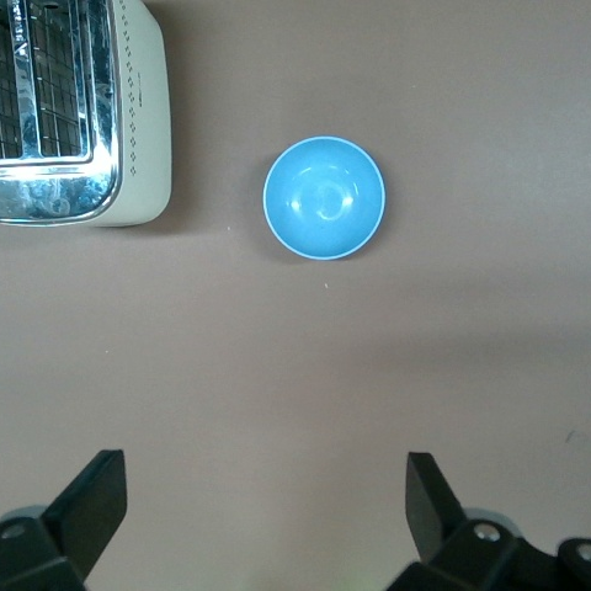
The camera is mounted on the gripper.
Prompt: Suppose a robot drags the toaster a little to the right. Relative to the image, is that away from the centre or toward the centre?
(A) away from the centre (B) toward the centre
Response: B

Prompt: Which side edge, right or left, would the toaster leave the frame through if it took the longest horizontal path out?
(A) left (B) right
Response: B

